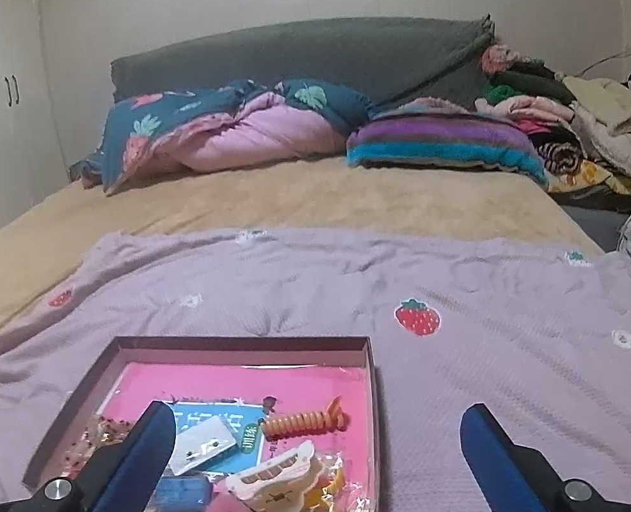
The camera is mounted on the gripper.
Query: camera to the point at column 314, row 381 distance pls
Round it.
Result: Approximately 39 cm.
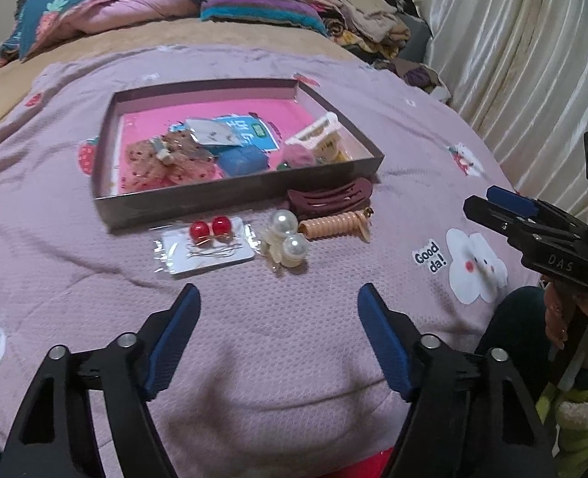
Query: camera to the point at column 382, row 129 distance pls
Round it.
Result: Approximately 40 cm.
